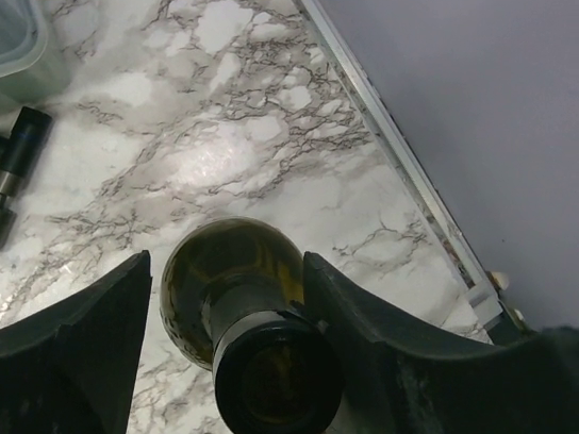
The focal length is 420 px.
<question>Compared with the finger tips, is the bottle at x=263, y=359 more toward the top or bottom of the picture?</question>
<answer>Bottom.</answer>
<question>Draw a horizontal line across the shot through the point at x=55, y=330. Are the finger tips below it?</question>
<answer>No.</answer>
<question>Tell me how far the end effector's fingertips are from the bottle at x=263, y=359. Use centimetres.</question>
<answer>Approx. 5.9 cm.</answer>
